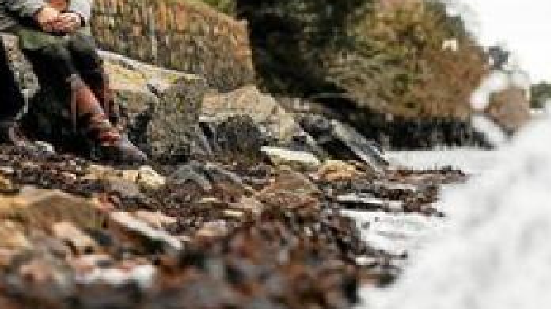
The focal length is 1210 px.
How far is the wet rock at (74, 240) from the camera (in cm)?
345.3
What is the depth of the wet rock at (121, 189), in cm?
533.8
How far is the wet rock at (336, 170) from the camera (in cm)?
900.0
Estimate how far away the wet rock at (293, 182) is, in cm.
676.2
